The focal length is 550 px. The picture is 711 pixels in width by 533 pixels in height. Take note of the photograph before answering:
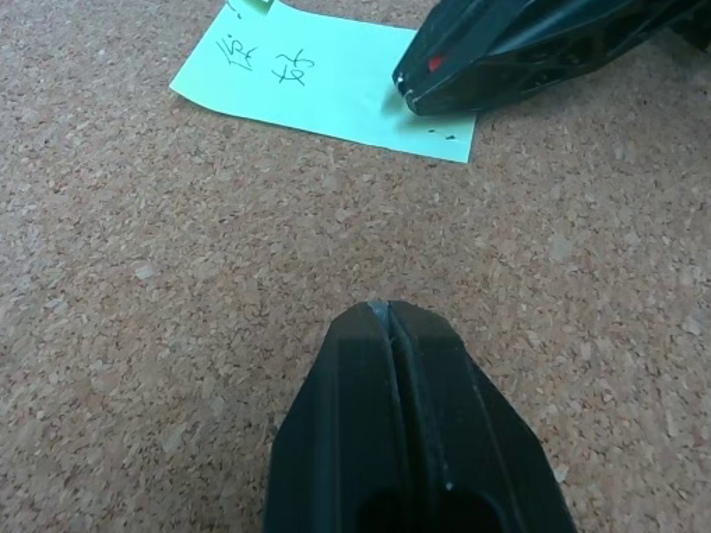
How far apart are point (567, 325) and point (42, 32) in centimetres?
16.2

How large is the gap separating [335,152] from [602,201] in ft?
0.202

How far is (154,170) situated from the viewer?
12.7 centimetres

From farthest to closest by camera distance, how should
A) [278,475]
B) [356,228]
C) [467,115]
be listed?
1. [467,115]
2. [356,228]
3. [278,475]

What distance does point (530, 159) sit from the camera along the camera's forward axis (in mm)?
132

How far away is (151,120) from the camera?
5.37 inches

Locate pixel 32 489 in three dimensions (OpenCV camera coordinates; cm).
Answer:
(-5.3, 3.7, 8.7)

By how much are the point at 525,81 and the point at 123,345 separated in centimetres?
10.4

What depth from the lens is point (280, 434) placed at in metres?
0.070

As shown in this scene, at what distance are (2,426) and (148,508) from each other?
31 mm

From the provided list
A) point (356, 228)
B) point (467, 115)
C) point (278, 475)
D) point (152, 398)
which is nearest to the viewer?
point (278, 475)

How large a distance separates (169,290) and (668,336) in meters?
0.097

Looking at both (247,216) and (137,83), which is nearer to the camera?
(247,216)

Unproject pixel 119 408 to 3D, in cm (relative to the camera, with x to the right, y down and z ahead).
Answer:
(-4.2, 2.5, 9.5)

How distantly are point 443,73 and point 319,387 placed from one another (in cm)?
8.1

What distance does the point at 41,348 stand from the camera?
10.1cm

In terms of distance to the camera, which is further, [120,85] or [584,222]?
[120,85]

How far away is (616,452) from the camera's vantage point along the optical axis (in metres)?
0.094

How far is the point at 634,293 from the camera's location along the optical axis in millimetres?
111

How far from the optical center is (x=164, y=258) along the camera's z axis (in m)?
0.113

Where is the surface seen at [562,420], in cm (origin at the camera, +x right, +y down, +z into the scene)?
(3.6, 2.7, 9.6)

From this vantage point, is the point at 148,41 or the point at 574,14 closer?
the point at 574,14

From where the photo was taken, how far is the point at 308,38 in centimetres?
15.6
